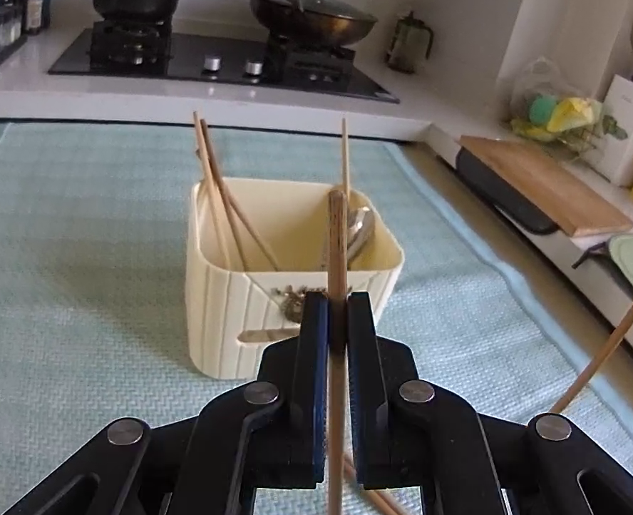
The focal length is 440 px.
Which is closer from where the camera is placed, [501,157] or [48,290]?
[48,290]

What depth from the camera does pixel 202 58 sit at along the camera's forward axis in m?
0.900

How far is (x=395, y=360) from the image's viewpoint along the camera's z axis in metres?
0.095

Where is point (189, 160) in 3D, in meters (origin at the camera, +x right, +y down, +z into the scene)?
(-0.193, -0.143, 0.634)

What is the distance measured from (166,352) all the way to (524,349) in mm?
384

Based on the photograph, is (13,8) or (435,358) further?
(13,8)

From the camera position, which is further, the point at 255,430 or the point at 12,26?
the point at 12,26

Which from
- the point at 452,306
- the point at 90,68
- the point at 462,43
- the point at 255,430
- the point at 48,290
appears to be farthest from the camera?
the point at 462,43

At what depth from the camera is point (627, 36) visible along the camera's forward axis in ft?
2.576

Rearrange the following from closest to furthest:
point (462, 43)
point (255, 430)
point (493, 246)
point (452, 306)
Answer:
point (255, 430) → point (452, 306) → point (493, 246) → point (462, 43)

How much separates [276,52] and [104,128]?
49.9 centimetres

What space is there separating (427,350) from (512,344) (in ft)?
0.391

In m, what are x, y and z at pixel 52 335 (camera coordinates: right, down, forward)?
(-0.236, 0.078, 0.342)

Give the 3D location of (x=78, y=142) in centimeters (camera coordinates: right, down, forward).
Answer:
(-37.5, -16.8, 60.1)

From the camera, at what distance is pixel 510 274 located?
22.40 inches

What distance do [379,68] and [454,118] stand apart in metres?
0.408

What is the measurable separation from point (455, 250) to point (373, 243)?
0.274 m

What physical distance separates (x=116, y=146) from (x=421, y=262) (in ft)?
1.585

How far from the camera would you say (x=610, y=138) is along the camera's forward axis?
2.814ft

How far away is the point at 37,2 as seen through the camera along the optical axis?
80.9 cm

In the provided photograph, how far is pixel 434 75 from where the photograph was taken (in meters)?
1.181

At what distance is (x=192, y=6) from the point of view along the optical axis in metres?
1.067

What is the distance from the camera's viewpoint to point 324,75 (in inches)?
37.91
